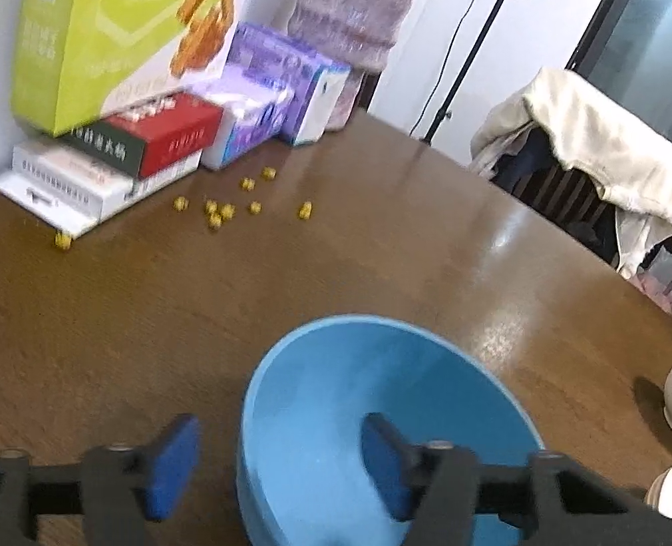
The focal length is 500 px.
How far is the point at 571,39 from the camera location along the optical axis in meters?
1.669

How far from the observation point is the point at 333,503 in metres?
0.212

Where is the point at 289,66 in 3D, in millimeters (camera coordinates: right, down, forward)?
(-45, -222, 504)

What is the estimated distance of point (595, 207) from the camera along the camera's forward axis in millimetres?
1402

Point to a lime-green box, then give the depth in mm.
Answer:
(124,12), 264 mm

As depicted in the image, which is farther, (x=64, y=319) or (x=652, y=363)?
(x=652, y=363)

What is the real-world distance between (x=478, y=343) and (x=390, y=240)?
13.0 centimetres

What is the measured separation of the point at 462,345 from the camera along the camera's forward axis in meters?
0.388

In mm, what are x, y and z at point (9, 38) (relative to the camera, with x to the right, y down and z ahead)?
(-207, -160, 248)

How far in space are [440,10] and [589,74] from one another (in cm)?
73.5

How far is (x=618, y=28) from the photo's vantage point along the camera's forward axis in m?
1.654

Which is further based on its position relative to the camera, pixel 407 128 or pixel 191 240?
pixel 407 128

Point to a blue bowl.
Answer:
(350, 411)

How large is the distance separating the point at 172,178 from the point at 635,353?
56.8cm

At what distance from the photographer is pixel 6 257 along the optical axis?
0.257 metres

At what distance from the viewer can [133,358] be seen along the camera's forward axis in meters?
0.247

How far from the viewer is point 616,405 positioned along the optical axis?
1.414ft

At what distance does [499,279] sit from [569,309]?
0.114 m

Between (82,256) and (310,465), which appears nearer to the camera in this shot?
(310,465)
